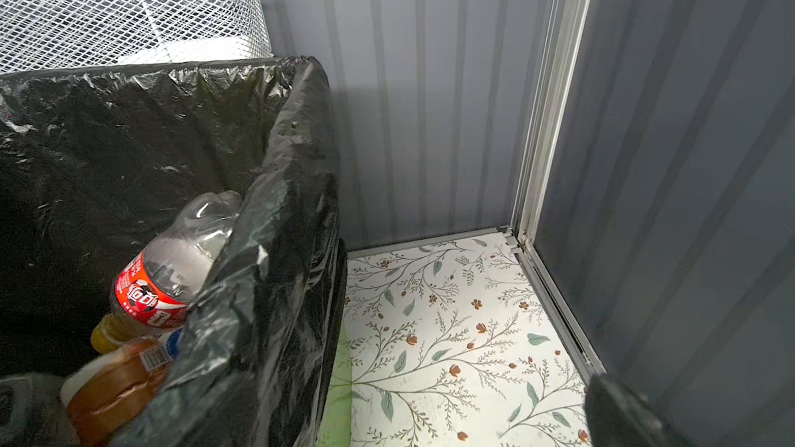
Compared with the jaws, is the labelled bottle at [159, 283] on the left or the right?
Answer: I'm going with left.
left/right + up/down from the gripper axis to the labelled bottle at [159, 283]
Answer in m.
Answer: Aligning the claw with the labelled bottle at [159, 283] in the gripper's own frame takes 0.189m left and 0.078m down.
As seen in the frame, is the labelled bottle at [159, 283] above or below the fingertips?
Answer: The labelled bottle at [159, 283] appears above the fingertips in the frame.
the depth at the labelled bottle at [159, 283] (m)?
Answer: The camera is 0.250m from the labelled bottle at [159, 283].
